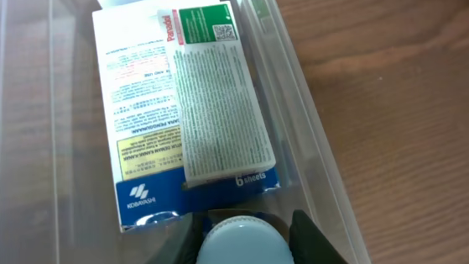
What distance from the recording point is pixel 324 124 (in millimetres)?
218

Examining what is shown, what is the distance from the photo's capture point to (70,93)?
224mm

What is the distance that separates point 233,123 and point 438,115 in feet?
0.60

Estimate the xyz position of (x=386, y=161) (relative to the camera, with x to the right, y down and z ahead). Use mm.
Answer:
(119, 23, 209)

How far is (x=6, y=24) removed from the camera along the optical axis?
24.5cm

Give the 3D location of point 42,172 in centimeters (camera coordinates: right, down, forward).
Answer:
(-14.4, 3.0, 20.3)

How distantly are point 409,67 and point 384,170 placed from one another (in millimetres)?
99

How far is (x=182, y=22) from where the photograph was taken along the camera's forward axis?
18.0 centimetres

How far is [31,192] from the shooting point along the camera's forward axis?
0.652 ft

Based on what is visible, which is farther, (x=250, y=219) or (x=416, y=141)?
(x=416, y=141)

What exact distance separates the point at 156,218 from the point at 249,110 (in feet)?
0.28

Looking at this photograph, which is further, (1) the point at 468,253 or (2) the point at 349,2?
(2) the point at 349,2

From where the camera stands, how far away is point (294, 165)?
20.8cm

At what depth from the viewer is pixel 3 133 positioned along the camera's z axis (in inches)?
8.37

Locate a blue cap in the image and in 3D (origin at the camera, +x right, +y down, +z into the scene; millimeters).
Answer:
(243, 254), at (3, 35, 78)

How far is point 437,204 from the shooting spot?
0.655 feet

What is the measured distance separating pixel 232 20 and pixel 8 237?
21.5cm

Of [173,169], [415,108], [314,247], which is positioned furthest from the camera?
[415,108]
